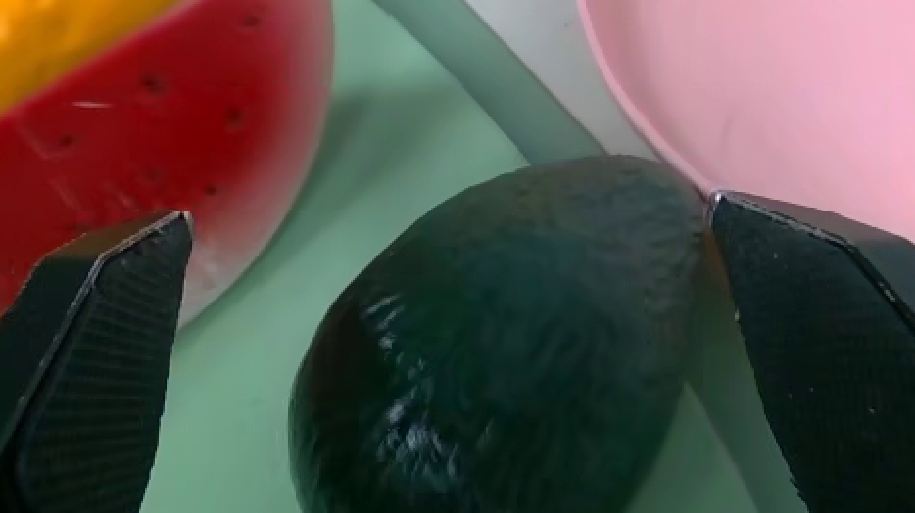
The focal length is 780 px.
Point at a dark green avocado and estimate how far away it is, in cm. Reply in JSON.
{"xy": [508, 374], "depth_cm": 9.5}
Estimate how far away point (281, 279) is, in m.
0.179
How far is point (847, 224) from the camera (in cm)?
8.1
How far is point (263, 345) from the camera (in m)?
0.169
